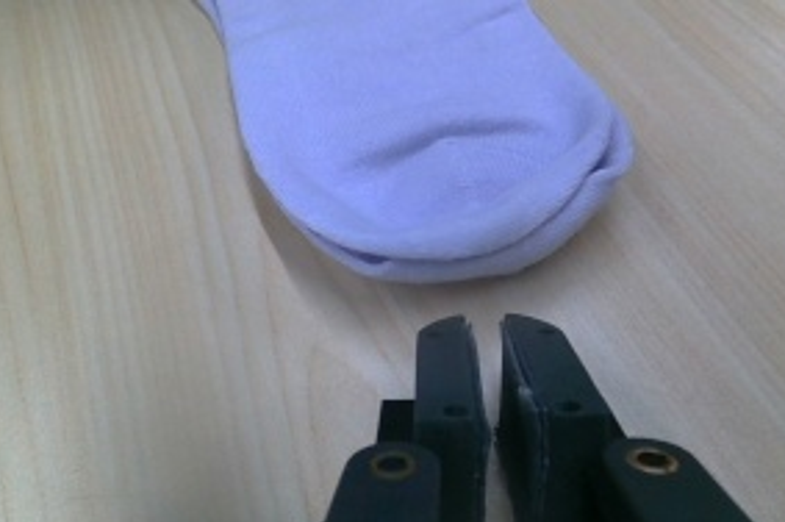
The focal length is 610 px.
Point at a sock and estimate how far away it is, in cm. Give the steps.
Position in the image: (439, 142)
Edge pixels: (245, 141), (631, 141)
Apparent size = 631 - 245 = 386 px
True size ≈ 8.4 cm
Depth = focal length · true size / apparent size = 610 · 8.4 / 386 = 13.3 cm
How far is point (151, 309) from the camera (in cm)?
13.1
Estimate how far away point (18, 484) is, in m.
0.11
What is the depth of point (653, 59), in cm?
15.9
